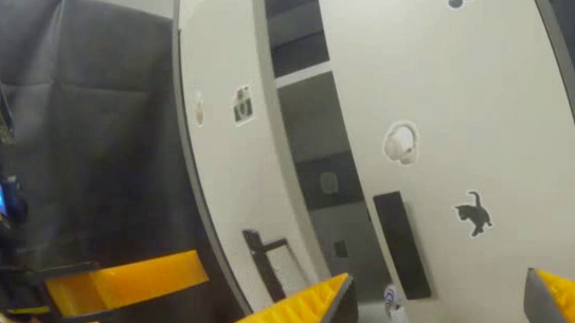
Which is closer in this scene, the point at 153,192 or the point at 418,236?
the point at 418,236

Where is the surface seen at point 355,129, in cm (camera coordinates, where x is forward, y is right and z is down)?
(38.4, 7.8, -4.1)

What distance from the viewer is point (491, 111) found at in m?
0.301

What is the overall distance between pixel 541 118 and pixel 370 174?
8.10 inches

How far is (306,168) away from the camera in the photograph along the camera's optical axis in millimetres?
750

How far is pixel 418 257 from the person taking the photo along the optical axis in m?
0.352

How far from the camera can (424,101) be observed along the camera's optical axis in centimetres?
34.0

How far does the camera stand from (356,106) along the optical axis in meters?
0.381

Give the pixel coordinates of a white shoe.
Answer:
[395, 306]

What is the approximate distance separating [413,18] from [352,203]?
46.4cm

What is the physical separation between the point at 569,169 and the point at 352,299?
0.289m

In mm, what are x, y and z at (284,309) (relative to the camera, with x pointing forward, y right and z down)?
(127, -7, 67)

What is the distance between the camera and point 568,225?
265 millimetres

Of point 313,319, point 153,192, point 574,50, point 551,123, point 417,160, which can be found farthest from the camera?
point 153,192

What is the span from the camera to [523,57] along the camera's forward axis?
0.900 feet

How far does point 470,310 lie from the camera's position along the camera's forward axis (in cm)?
33.6

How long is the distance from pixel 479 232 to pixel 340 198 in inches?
15.82

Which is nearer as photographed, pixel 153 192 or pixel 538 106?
pixel 538 106
